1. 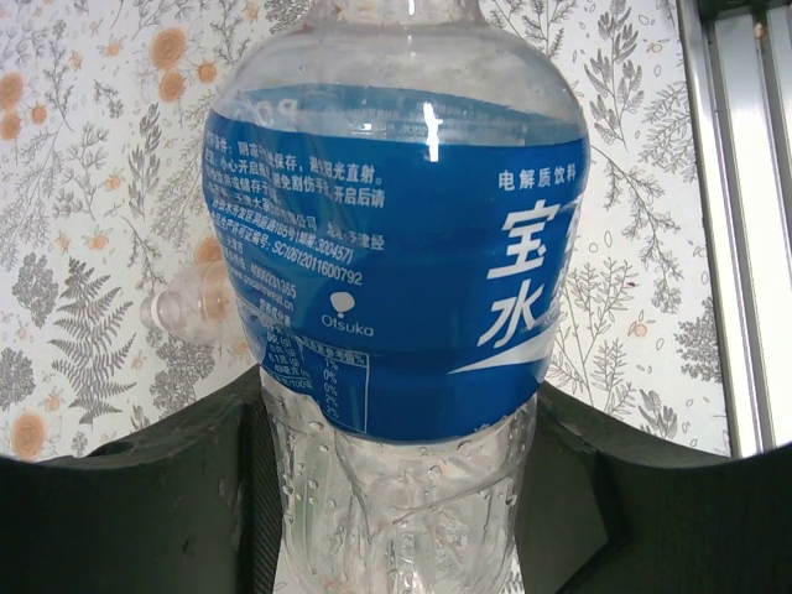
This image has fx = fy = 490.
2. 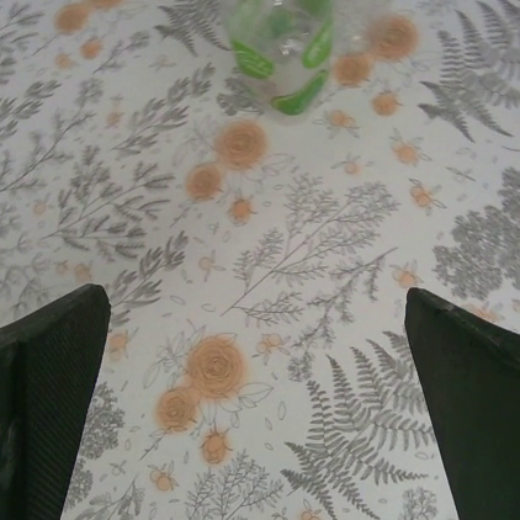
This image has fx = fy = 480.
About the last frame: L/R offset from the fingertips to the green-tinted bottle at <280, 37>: 14 mm to the right
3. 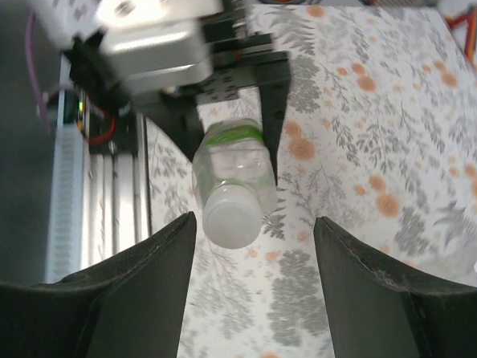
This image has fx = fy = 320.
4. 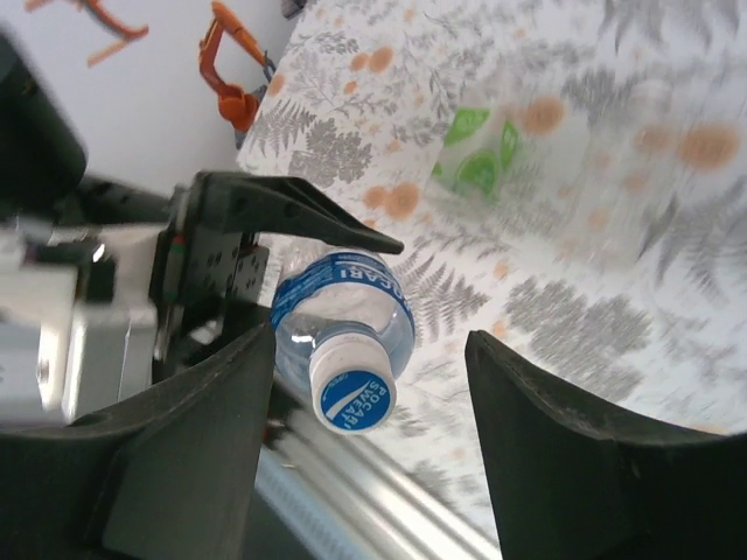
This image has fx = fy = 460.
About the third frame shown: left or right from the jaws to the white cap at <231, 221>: left
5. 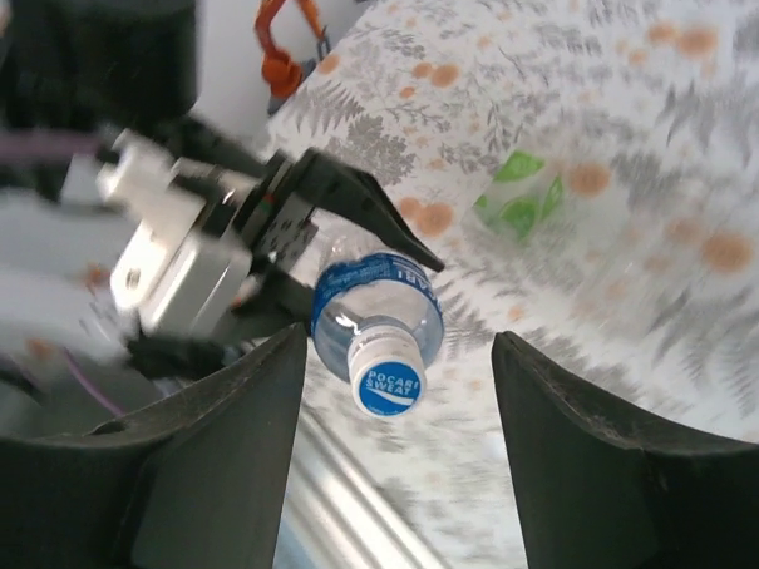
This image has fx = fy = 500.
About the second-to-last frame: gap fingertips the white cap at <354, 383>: 18 mm
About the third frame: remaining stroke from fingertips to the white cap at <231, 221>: 12 mm
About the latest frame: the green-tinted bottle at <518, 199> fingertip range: 358 mm
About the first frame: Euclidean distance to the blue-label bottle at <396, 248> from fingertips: 95 mm
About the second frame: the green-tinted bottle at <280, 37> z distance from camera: 283 mm
